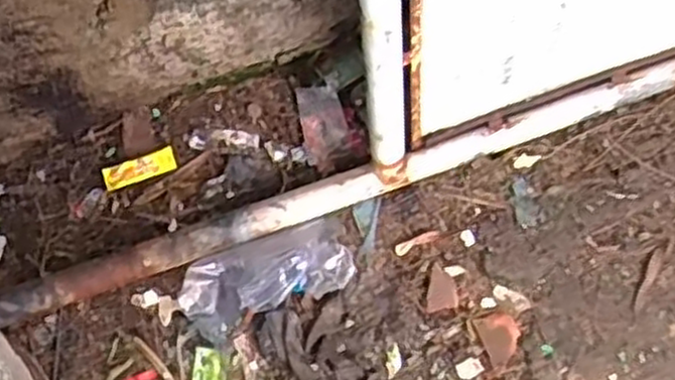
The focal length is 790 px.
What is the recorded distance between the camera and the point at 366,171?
128.4 cm

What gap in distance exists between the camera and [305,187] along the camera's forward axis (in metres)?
1.31

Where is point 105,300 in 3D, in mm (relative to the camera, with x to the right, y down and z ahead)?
(-379, 180, 1284)

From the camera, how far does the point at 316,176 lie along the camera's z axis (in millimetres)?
1356

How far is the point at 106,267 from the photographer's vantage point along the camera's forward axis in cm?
123.7

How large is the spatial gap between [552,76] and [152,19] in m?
0.64

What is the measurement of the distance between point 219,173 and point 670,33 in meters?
0.78

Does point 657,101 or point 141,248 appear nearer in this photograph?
point 141,248

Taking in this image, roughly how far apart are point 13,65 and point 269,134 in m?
0.43

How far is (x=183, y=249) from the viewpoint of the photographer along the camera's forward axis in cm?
124.3

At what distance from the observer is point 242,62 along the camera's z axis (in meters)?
1.35

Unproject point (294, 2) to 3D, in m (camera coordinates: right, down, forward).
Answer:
(-0.069, -0.300, 1.244)

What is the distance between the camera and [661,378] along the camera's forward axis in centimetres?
126.6

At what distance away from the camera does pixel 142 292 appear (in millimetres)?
1291

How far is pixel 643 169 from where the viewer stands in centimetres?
135.2

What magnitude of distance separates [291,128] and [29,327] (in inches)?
21.23

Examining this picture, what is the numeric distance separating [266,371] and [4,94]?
59.8cm

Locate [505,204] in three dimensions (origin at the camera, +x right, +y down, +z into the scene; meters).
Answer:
(0.280, 0.023, 1.348)

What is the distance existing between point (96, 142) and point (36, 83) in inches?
7.31
